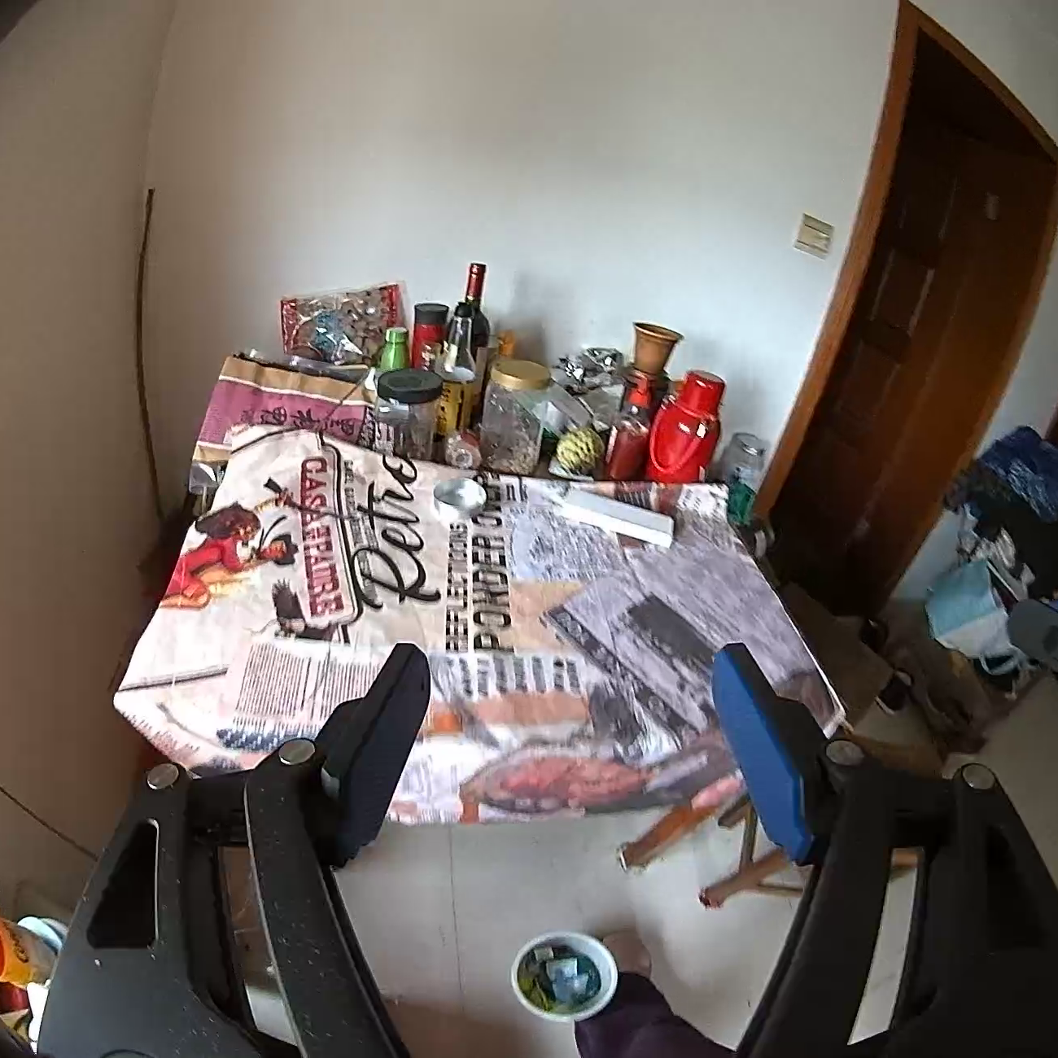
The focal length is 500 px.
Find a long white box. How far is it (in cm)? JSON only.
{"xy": [620, 518], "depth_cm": 68.9}
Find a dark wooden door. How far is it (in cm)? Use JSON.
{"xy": [921, 367], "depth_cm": 140.1}
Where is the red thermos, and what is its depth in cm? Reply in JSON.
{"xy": [685, 440], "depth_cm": 71.8}
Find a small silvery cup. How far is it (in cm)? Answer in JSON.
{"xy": [461, 495], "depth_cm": 65.5}
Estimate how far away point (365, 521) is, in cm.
59.1
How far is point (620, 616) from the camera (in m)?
0.548
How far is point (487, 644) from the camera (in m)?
0.482
